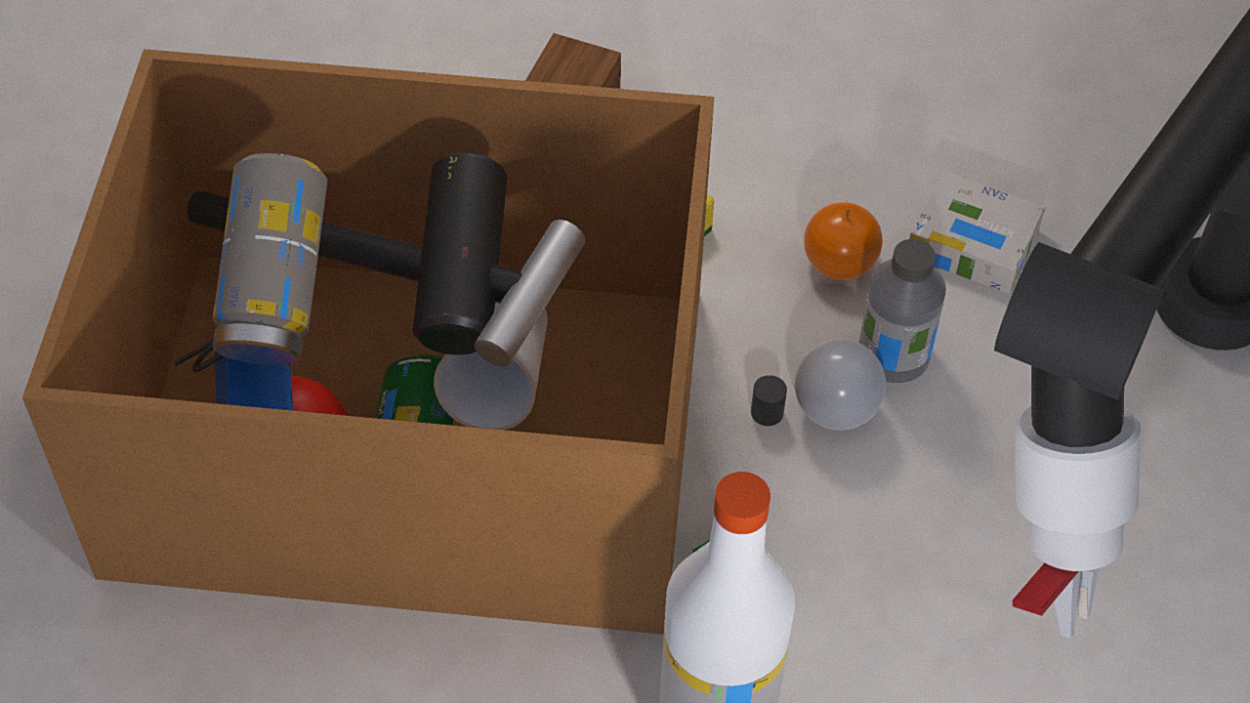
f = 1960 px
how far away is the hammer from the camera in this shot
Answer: 1.34 m
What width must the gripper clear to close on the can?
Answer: 0.05 m
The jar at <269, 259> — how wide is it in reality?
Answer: 0.06 m
